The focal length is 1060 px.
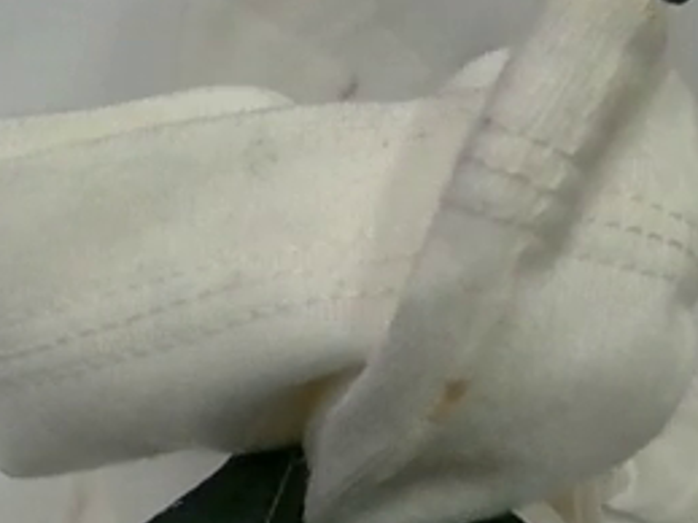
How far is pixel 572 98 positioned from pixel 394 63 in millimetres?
434

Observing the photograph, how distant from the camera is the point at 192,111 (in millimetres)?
96

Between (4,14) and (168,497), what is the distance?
254 mm

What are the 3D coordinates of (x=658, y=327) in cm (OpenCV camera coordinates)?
(2.7, 0.6, 9.0)

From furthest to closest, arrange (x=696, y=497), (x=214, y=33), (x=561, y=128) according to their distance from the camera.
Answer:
1. (x=214, y=33)
2. (x=696, y=497)
3. (x=561, y=128)

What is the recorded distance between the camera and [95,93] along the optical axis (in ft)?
1.598

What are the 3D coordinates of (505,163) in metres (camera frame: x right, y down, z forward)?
(0.013, -0.008, 0.084)

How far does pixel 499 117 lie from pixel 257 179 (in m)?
0.022

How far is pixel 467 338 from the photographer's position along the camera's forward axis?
3.38 inches

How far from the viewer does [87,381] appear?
0.306ft

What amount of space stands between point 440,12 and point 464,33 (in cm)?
1.8

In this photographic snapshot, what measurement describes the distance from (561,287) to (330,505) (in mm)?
28

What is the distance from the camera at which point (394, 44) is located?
0.519 meters

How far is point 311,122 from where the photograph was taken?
0.096 m

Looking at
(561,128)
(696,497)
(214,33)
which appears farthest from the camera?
(214,33)

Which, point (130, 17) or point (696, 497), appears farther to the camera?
point (130, 17)

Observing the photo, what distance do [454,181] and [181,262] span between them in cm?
2.5

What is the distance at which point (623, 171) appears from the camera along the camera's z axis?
0.090 metres

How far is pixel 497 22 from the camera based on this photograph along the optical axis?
533 mm

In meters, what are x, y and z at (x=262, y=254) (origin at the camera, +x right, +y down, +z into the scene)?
(-0.007, -0.001, 0.092)

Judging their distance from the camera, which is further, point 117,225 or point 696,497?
point 696,497

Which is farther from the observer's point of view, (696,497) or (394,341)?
(696,497)

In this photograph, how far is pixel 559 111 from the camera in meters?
0.085
